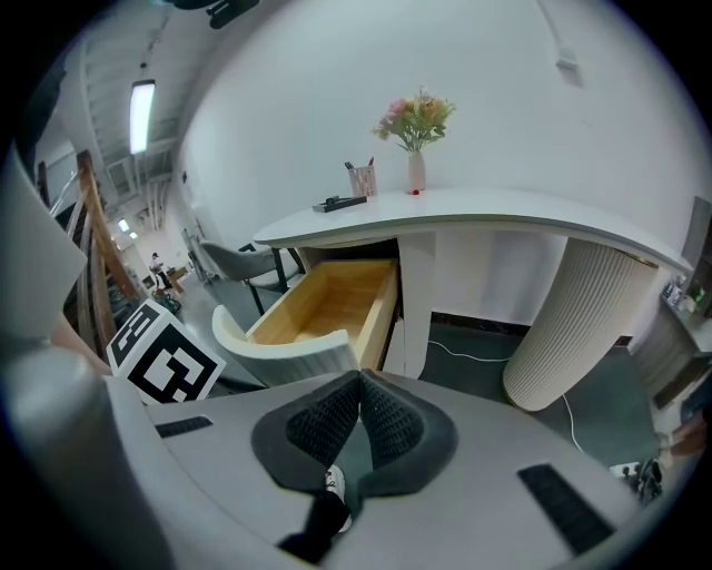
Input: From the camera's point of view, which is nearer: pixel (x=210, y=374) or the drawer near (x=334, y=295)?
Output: Pixel (x=210, y=374) is closest.
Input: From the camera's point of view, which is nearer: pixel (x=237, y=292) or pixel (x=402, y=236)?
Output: Pixel (x=402, y=236) is closest.
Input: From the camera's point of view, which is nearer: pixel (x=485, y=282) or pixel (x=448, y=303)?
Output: Pixel (x=485, y=282) is closest.
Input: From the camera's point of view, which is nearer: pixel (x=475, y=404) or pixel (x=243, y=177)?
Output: Pixel (x=475, y=404) is closest.
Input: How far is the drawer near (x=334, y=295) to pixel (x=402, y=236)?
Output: ~274 millimeters
